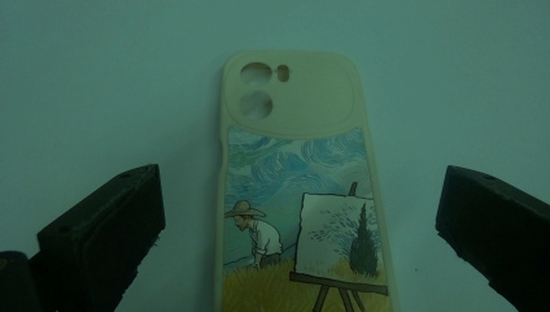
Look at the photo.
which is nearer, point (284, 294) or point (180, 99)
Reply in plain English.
I'd say point (284, 294).
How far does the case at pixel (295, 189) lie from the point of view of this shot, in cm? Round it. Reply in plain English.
14 centimeters.
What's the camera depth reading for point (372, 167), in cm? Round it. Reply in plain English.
About 15 centimeters from the camera.
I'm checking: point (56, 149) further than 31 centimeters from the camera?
no
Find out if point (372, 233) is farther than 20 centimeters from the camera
no
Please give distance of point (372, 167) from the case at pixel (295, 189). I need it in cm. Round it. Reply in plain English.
Somewhere around 4 centimeters.
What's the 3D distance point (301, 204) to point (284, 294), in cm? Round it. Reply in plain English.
About 4 centimeters.
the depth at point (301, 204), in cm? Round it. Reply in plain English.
I'd estimate 14 centimeters.
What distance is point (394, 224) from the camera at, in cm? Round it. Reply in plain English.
The camera is 15 centimeters from point (394, 224).
